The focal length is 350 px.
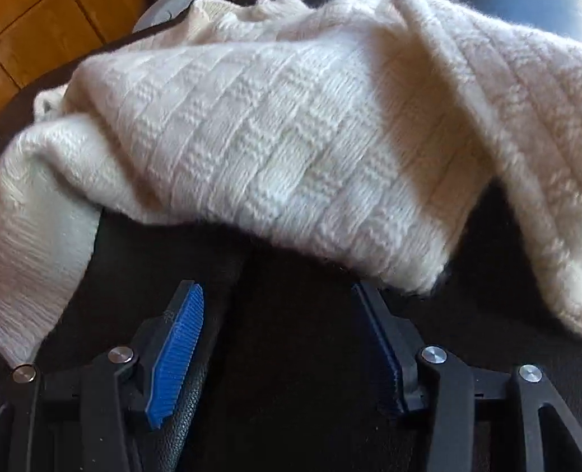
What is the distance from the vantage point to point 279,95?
146mm

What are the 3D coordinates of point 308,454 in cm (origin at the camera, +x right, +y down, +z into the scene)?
(0.9, 9.4, 12.6)

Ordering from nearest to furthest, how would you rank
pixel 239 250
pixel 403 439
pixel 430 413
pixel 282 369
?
pixel 430 413
pixel 403 439
pixel 282 369
pixel 239 250

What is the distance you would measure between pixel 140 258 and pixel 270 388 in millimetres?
111

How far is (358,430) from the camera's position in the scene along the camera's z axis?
0.127 meters

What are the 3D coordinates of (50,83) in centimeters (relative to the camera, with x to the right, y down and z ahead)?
(-50.1, -30.7, 53.5)

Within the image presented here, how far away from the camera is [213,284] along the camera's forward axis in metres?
0.176

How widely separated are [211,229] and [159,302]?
0.051 m

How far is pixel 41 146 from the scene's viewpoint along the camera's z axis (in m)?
0.156

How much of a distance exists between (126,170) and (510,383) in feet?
0.631

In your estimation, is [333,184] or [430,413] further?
[333,184]

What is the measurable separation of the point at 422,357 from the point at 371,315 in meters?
0.024

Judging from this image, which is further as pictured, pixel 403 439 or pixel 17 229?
pixel 17 229

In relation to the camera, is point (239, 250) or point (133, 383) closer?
point (133, 383)

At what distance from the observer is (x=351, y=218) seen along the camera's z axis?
0.469 feet

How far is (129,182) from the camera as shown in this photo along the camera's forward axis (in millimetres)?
171

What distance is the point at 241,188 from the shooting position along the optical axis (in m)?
0.148

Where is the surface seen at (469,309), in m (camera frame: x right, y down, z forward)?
(0.082, 0.036, 0.142)

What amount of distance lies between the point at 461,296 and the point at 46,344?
0.248 metres

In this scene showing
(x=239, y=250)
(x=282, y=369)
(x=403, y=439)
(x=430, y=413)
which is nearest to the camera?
(x=430, y=413)

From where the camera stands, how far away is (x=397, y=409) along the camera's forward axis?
0.228ft

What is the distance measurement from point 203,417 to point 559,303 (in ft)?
0.560

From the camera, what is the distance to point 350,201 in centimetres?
14.3
